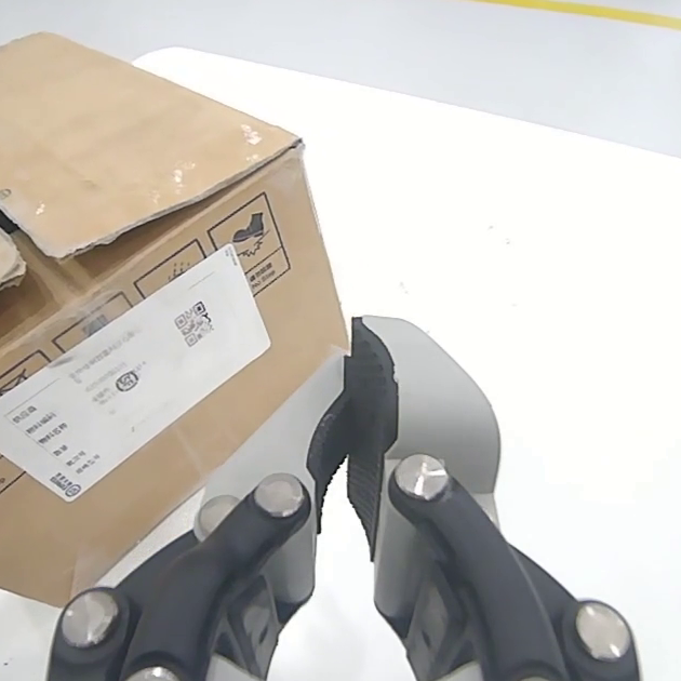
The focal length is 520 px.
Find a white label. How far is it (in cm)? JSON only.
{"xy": [80, 415], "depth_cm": 22.9}
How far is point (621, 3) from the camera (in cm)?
181.6
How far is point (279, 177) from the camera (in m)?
0.234
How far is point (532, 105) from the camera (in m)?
1.523
